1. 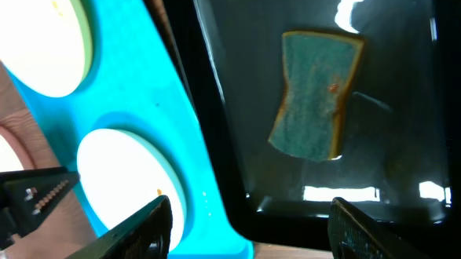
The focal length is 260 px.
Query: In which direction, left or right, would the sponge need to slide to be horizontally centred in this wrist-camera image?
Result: Left
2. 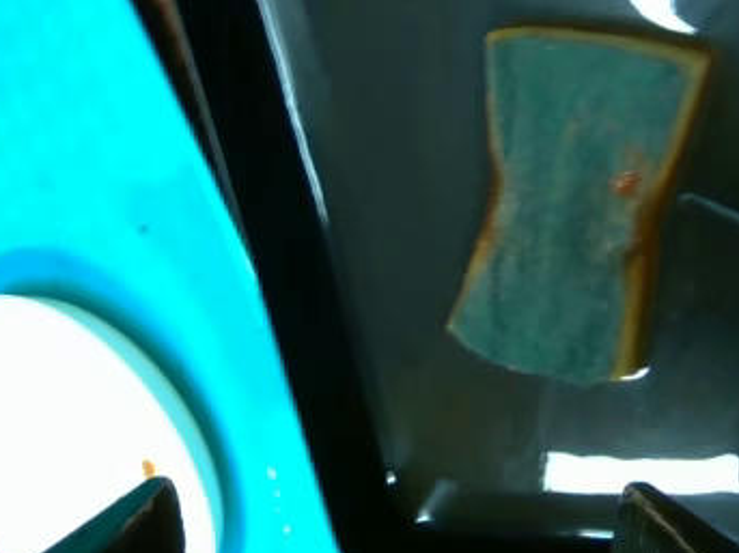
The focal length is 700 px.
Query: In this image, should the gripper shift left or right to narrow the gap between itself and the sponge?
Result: Right
